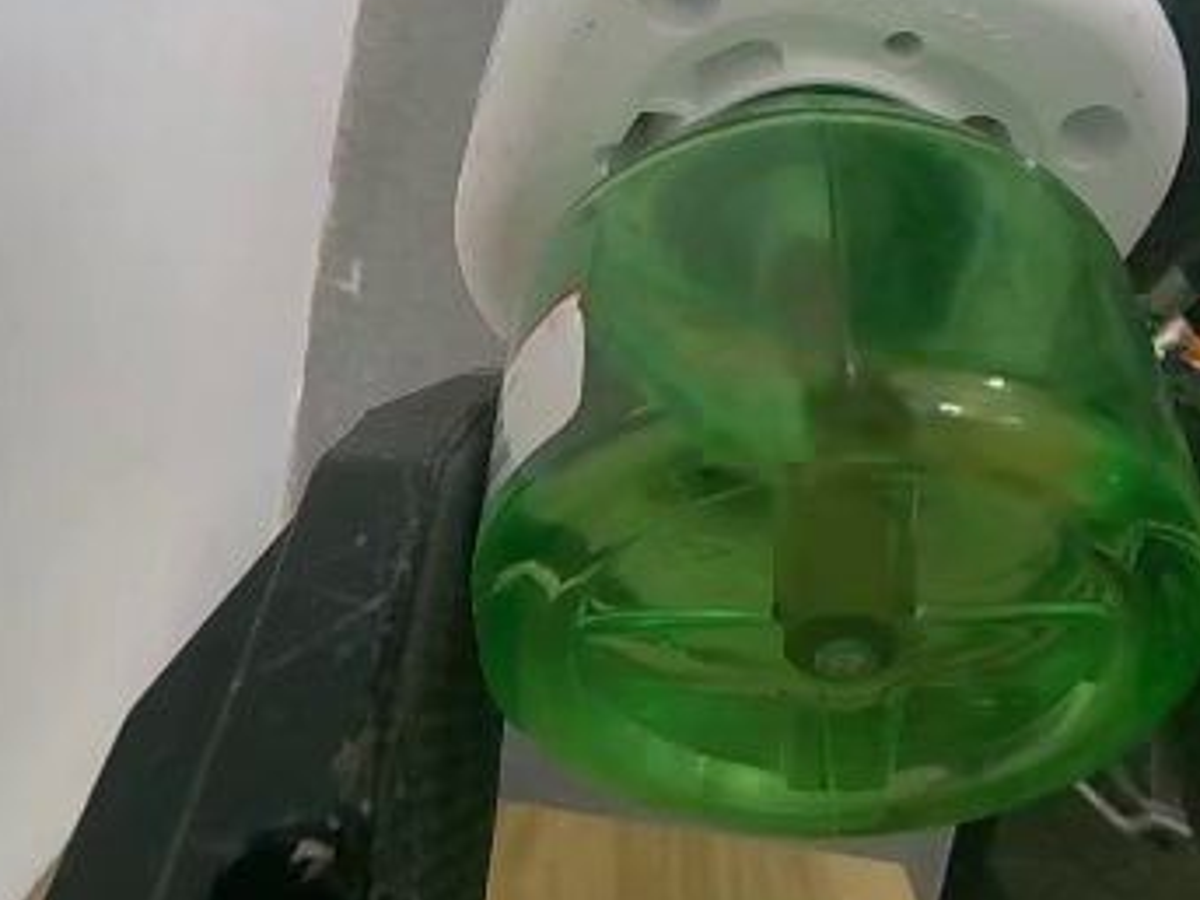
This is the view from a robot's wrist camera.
Query: At what distance from the camera does the green liquid bottle appear? Give it in meters. Digits only.
Result: 0.070
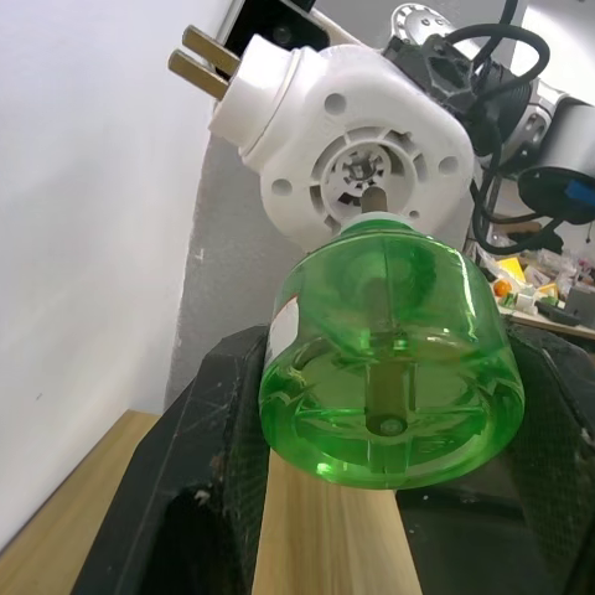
Query: At what distance from the camera does the green liquid bottle appear? Give it in meters. Digits only.
Result: 0.072
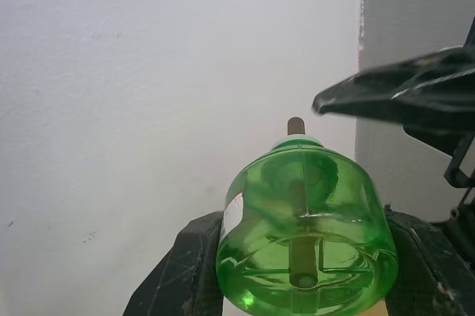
Query: At what distance from the camera does the green liquid bottle appear? Give it in meters. Digits only.
Result: 0.073
